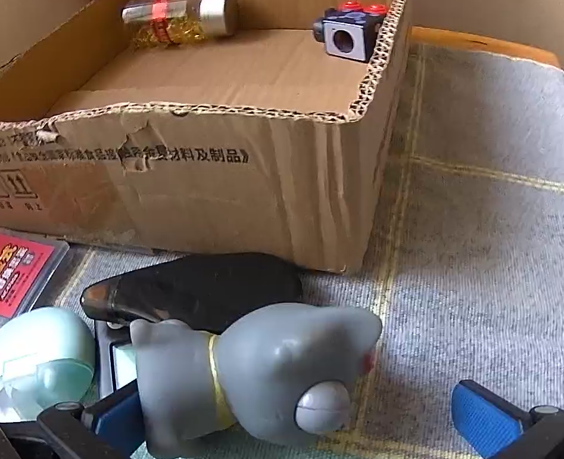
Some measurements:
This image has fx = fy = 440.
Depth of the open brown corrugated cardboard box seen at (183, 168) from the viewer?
15 cm
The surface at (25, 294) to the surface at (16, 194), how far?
5 cm
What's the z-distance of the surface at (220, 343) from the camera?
11 cm
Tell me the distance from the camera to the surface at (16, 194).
20 cm
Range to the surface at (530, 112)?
25 cm
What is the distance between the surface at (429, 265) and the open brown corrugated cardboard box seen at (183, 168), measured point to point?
11 cm
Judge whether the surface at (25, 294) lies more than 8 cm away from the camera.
yep
